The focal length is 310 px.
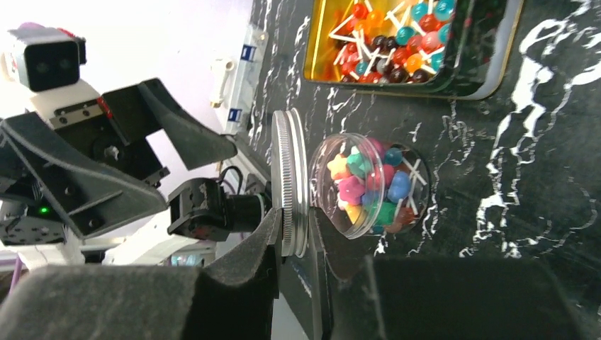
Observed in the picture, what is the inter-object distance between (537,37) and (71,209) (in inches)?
13.10

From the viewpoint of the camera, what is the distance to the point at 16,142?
0.212 meters

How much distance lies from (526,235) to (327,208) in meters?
0.151

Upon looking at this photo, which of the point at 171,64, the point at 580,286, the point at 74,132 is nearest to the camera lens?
the point at 580,286

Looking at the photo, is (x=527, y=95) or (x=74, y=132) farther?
(x=74, y=132)

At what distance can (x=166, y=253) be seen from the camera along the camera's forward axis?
0.483 metres

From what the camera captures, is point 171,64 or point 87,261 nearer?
point 87,261

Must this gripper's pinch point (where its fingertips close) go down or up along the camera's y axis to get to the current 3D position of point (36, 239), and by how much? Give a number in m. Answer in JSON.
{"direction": "down", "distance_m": 0.058}

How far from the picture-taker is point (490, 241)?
0.196 meters

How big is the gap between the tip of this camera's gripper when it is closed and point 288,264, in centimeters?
30.8

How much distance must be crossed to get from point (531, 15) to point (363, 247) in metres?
0.220

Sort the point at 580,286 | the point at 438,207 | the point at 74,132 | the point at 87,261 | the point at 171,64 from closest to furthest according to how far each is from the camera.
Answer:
the point at 580,286
the point at 438,207
the point at 74,132
the point at 87,261
the point at 171,64

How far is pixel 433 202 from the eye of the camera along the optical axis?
234mm

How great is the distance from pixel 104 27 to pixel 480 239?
686 millimetres

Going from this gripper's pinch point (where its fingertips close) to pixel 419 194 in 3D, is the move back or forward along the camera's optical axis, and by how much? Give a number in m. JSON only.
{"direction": "forward", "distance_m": 0.086}

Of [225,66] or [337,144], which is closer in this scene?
[337,144]

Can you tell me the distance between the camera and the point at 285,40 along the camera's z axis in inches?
18.81

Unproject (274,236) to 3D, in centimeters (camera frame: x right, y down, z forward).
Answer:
(-0.9, 2.1, 10.3)

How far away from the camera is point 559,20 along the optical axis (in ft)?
0.549

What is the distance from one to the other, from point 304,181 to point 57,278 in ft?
0.363

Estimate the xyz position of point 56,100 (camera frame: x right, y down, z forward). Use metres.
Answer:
(-0.207, -0.061, 0.258)

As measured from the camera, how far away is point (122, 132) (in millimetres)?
284

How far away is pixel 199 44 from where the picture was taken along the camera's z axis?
645 mm

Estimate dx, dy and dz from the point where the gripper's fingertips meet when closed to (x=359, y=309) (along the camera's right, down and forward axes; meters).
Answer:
(0.010, 0.000, -0.106)

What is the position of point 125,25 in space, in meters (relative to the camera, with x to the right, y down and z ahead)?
(-0.334, -0.281, 0.580)

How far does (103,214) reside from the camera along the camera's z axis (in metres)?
0.238

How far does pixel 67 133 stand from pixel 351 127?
258mm
